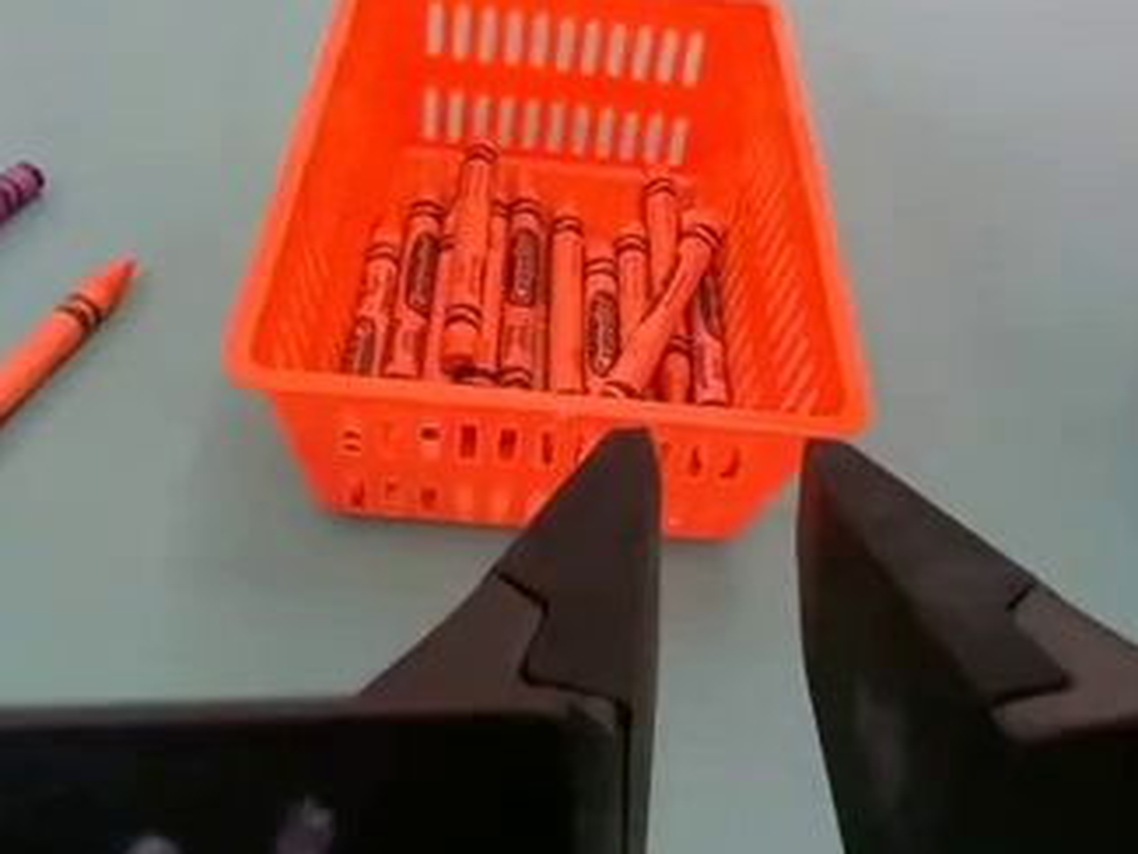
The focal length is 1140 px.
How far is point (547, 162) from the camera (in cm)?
32.2
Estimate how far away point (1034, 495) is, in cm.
26.9
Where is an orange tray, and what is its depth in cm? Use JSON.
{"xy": [618, 75], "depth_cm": 31.1}
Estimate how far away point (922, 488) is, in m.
0.266
